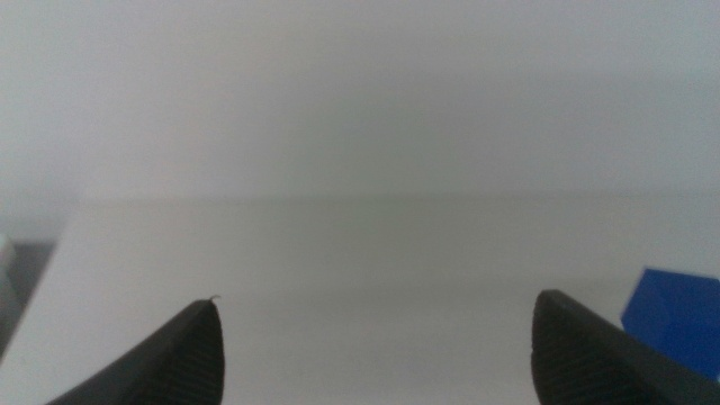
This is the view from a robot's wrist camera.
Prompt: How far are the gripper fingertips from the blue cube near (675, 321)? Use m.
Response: 0.287 m.

